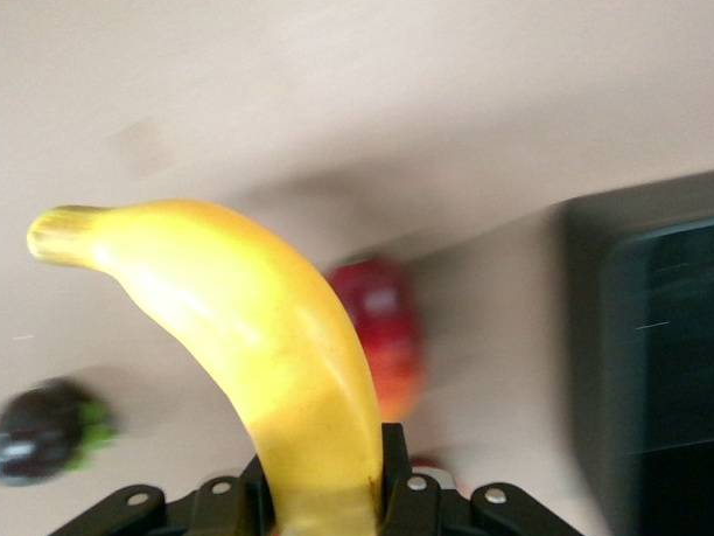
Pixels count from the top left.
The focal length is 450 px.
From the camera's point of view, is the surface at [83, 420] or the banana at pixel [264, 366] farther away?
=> surface at [83, 420]
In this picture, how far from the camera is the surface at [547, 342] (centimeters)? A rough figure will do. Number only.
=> 32
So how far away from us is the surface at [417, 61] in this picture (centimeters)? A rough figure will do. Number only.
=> 25
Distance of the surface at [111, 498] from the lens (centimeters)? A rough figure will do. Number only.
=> 11
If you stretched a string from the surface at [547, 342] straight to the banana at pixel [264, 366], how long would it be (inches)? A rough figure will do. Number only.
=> 11
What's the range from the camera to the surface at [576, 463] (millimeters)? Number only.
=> 334
